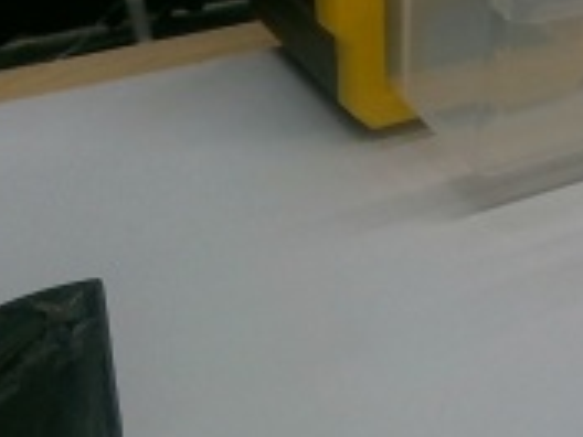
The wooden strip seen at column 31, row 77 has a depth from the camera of 19.5 in.
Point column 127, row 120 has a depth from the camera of 15.6 in.
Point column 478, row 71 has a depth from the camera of 10.2 in.
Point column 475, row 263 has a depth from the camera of 10.8 in.
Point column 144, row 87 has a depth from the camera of 16.7 in.
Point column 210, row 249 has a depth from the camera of 11.8 in.
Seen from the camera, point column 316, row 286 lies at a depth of 10.8 in.
